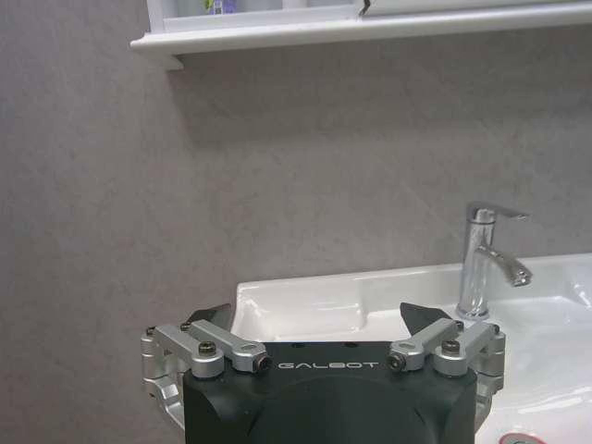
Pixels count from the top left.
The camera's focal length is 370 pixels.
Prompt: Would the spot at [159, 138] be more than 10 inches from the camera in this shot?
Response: Yes

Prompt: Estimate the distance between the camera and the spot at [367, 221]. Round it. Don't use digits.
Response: Twenty-five inches

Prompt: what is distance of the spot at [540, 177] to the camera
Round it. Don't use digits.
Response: Twenty-five inches

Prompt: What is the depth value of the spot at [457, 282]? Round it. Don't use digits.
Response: Twenty-six inches

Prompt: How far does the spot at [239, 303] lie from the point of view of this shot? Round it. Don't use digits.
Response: Twenty-five inches

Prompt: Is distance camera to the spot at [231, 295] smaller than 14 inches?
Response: No

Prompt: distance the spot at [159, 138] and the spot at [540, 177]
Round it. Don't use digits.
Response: Twenty-six inches

